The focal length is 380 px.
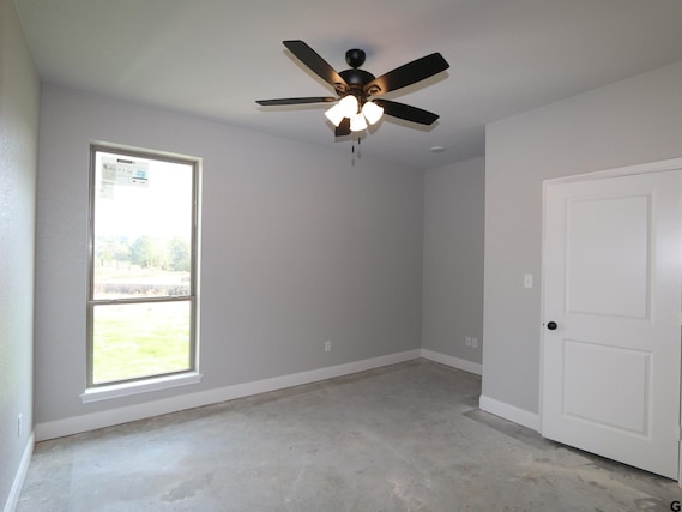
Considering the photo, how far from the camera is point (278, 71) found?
8.88ft

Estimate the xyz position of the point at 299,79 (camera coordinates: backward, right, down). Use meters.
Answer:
(-2.82, -0.31, -1.30)

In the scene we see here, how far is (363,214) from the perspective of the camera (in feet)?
16.2

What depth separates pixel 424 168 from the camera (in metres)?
5.46

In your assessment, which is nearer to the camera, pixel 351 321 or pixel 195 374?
pixel 195 374

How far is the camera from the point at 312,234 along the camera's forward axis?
448 cm

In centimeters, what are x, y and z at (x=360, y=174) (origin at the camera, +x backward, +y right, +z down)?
(-489, 25, -105)

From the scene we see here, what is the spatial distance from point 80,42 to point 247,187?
1.82 metres

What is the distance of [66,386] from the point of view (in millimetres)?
3077

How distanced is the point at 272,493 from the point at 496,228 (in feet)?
9.32

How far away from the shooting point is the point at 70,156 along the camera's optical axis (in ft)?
10.1

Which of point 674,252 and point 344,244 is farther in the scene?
point 344,244

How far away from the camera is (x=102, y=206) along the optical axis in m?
3.31

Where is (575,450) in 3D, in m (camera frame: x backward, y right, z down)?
(-2.90, 1.80, 1.49)

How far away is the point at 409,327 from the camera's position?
5412 millimetres

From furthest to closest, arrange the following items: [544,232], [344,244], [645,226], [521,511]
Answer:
[344,244], [544,232], [645,226], [521,511]

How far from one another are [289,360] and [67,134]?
2925mm

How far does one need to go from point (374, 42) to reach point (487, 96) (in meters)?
1.20

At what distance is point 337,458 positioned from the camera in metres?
2.74

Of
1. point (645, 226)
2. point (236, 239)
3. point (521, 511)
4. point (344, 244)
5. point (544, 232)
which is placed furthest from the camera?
point (344, 244)

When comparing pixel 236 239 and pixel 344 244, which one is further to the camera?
pixel 344 244

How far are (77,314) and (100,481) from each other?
132cm

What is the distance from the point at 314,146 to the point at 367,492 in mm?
3480
